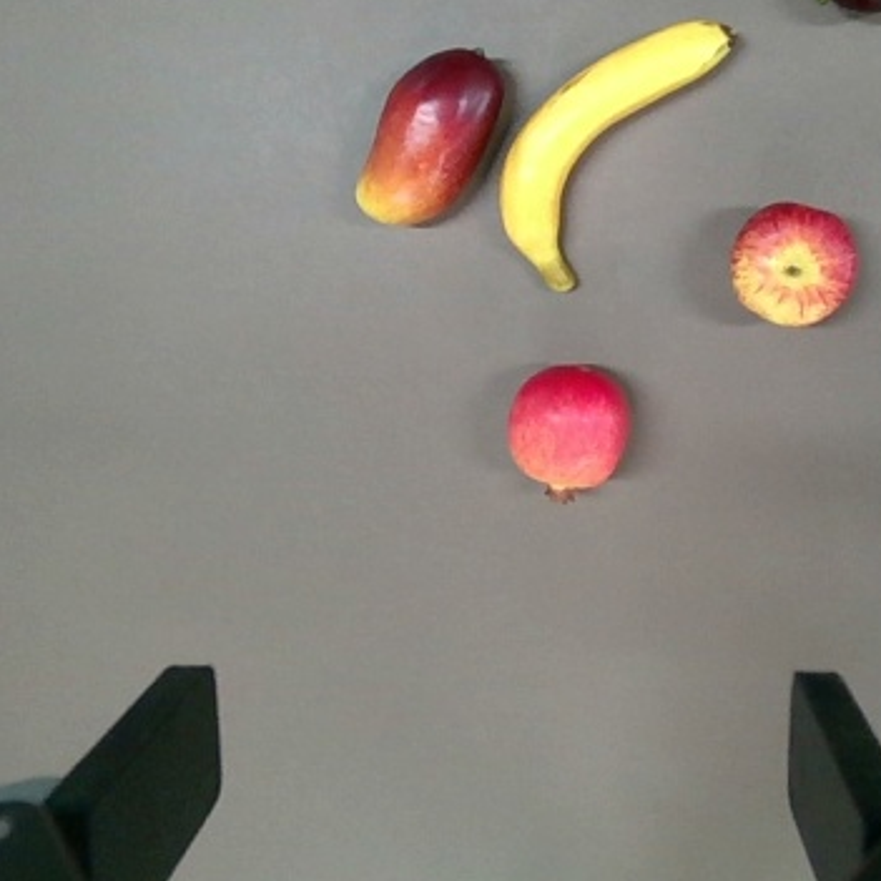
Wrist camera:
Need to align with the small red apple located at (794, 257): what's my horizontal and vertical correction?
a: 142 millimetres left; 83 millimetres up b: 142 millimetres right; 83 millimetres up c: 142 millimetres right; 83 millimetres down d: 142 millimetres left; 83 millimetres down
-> b
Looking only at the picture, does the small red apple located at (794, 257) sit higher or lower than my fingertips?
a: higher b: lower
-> a
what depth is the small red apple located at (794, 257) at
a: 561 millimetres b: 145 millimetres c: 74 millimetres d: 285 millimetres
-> a
